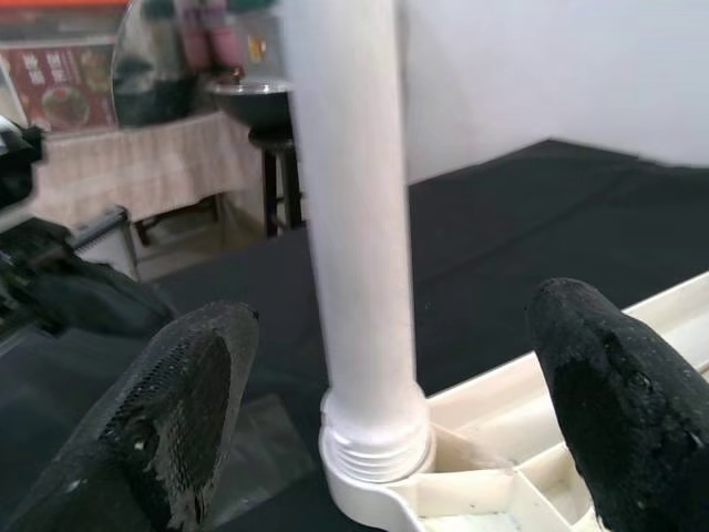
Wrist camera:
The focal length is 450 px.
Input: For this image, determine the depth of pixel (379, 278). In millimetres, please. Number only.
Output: 188
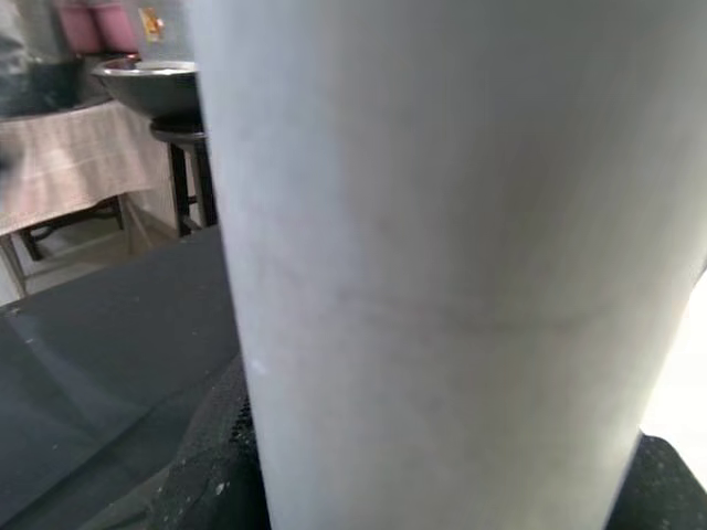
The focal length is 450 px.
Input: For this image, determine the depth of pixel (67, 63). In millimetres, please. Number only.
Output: 971
